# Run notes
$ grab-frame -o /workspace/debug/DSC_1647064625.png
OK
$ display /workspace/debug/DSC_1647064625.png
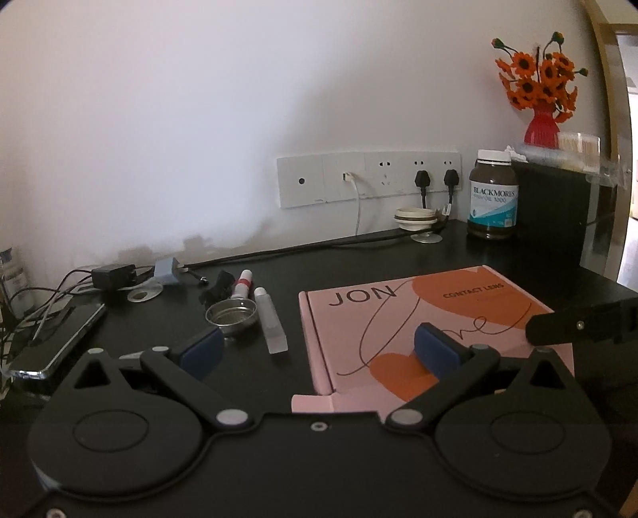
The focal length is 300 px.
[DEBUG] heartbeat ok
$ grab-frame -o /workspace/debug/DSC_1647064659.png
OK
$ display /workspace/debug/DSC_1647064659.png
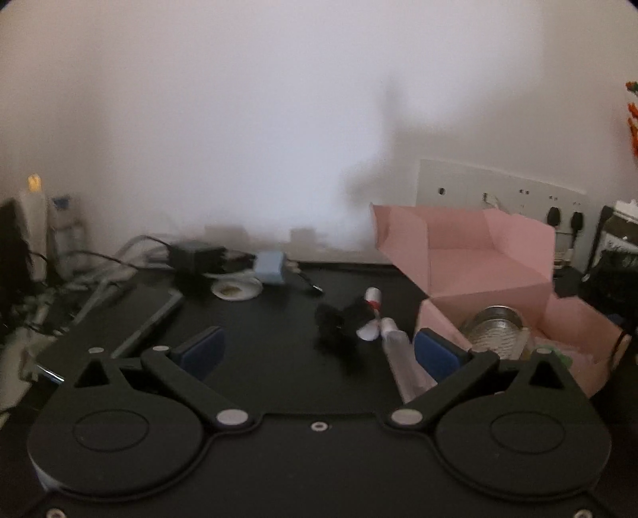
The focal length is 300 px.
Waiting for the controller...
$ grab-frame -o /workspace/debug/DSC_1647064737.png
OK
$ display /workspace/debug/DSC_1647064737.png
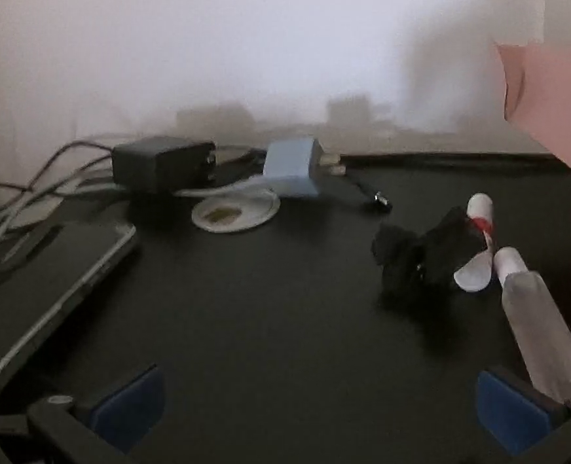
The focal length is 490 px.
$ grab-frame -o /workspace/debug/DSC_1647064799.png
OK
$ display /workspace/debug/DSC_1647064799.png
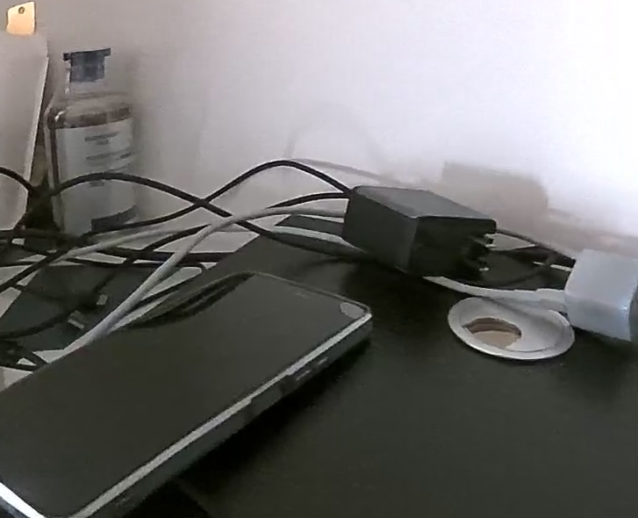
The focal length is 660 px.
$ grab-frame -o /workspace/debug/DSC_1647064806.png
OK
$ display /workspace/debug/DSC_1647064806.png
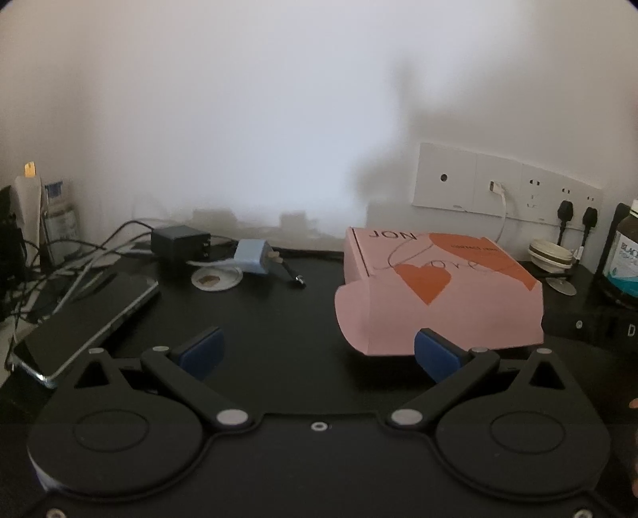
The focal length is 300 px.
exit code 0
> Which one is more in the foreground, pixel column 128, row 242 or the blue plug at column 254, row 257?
blue plug at column 254, row 257
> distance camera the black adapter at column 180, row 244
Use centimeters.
31.5
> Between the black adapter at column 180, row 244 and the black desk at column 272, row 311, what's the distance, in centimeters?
14.0
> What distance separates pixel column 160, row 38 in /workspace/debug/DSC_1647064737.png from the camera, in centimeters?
37.9
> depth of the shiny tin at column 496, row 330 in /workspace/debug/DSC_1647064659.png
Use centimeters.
20.9
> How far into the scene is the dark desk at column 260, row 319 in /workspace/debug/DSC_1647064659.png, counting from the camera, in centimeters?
28.0
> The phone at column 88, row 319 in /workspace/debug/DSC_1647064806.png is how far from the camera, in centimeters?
20.1
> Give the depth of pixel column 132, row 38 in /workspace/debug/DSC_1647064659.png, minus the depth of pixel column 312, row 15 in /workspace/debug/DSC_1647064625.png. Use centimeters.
-11.7
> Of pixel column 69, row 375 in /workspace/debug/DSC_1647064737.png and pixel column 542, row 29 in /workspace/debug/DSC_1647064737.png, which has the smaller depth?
pixel column 69, row 375 in /workspace/debug/DSC_1647064737.png
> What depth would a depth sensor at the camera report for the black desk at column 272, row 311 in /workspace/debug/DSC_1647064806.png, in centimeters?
27.0
